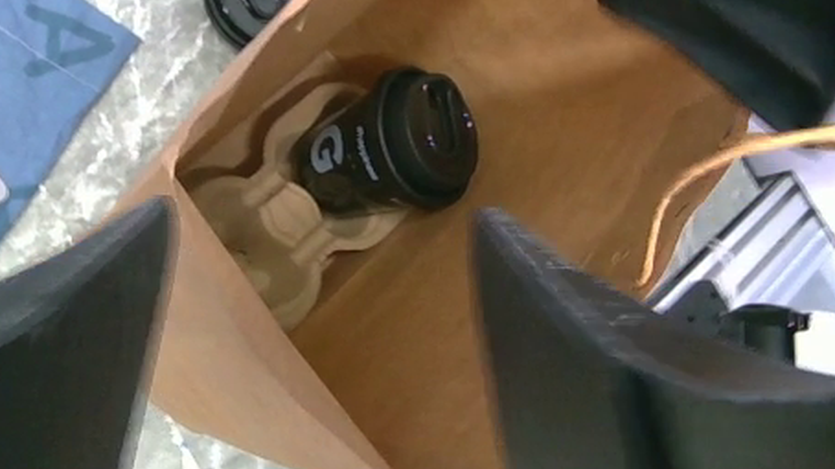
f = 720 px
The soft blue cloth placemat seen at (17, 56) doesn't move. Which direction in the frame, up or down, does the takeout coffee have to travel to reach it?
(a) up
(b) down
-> (a)
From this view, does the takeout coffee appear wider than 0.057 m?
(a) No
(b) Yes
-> (b)
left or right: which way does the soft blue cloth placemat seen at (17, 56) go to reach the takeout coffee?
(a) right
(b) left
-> (a)
